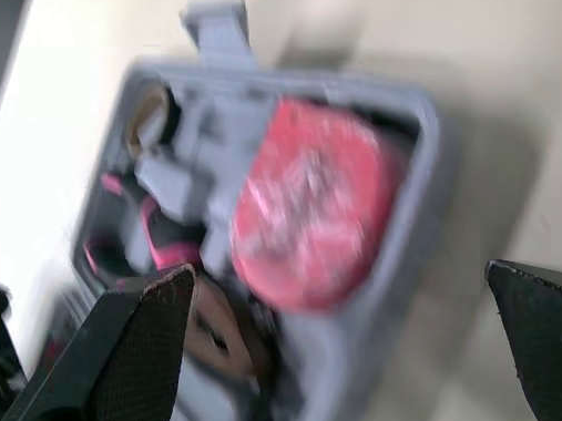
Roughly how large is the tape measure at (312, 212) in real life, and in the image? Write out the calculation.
Real size: about 5.6 cm
Edge pixels: (276, 307), (350, 114)
Size in pixels = sqrt((350 - 276)^2 + (307 - 114)^2) = 207 px
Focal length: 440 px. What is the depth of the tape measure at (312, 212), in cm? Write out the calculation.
Depth = focal length * real size / size in pixels = 440 * 5.6 / 207 = 11.9 cm
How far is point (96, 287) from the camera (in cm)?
22.3
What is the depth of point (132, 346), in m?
0.067
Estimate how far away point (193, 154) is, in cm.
19.0
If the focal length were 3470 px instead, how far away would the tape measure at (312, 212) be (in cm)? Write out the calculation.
Depth = focal length * real size / size in pixels = 3470 * 5.6 / 207 = 93.9 cm
